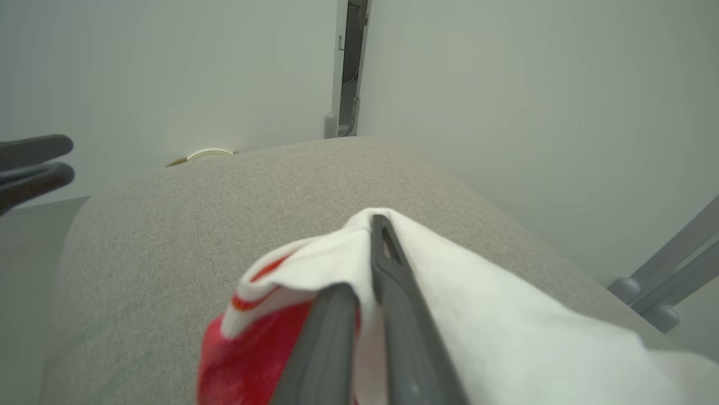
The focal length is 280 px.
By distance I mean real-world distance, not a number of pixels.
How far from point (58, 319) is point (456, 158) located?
2.447 feet

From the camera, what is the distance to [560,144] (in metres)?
0.53

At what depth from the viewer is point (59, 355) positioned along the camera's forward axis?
19.2 cm

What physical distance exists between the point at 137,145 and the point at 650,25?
1.04 m

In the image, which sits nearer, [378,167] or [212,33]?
[378,167]

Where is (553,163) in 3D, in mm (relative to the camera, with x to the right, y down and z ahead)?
(386, -75, 543)

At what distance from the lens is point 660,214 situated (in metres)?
0.43

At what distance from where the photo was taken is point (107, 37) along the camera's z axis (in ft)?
1.75

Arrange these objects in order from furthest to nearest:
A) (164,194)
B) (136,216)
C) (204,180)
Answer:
(204,180)
(164,194)
(136,216)

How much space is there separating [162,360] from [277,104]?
28.33 inches

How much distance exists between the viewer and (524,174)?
593 mm

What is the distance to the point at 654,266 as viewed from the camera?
1.473ft

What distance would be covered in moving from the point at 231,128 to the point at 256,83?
142 millimetres

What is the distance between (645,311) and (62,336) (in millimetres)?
796

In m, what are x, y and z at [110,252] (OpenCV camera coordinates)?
(-0.239, 0.049, 0.259)

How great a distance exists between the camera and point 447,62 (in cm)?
68.3

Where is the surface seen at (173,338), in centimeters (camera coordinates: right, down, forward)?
(-14.0, 10.3, 20.4)

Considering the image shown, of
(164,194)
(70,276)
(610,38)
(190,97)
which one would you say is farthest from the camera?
(190,97)

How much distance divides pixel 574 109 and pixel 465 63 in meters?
0.26

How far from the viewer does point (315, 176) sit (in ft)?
1.30

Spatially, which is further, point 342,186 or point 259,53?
point 259,53

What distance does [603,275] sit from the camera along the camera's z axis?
0.51 m

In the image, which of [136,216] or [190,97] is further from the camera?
[190,97]
